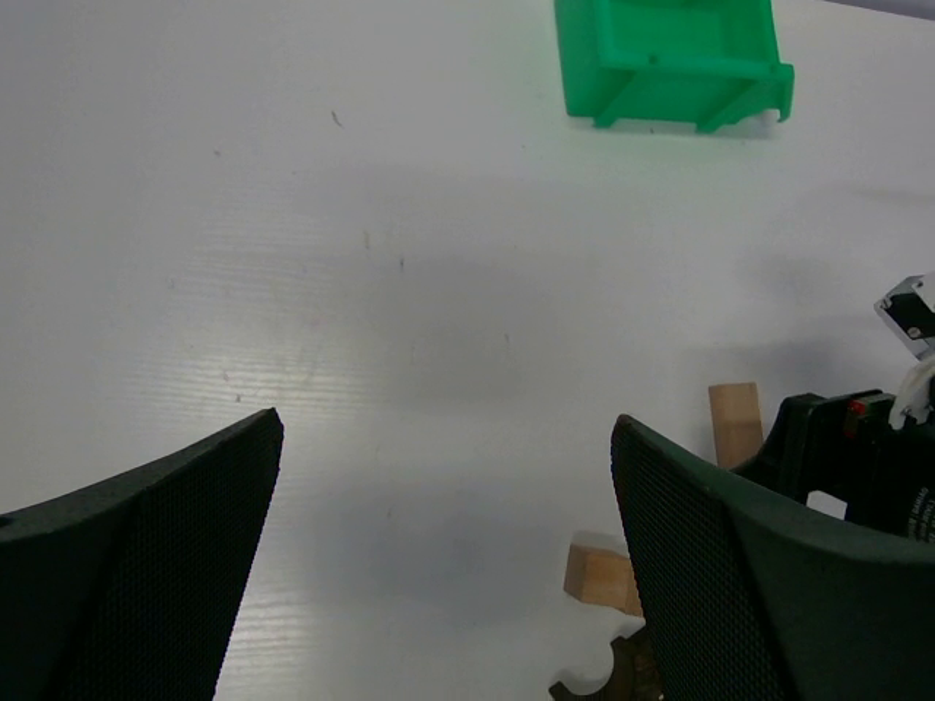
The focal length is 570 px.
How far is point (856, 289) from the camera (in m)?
0.459
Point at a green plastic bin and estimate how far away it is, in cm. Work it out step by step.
Pixel: (672, 59)
Endpoints: (561, 66), (792, 66)
Span in pixels = 792 - 561 = 231 px
Physical span ≈ 15.5 cm
Distance from the camera = focal length × physical span / span in pixels = 570 × 15.5 / 231 = 38.2 cm
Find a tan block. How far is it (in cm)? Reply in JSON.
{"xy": [607, 573], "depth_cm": 34.9}
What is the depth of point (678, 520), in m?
0.100
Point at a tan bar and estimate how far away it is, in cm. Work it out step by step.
Pixel: (735, 424)
Endpoints: (713, 427), (761, 422)
Span in pixels = √((761 - 713)² + (427 - 422)²) = 48 px
Physical span ≈ 3.4 cm
Distance from the camera = focal length × physical span / span in pixels = 570 × 3.4 / 48 = 40.4 cm
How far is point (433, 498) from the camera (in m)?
0.362
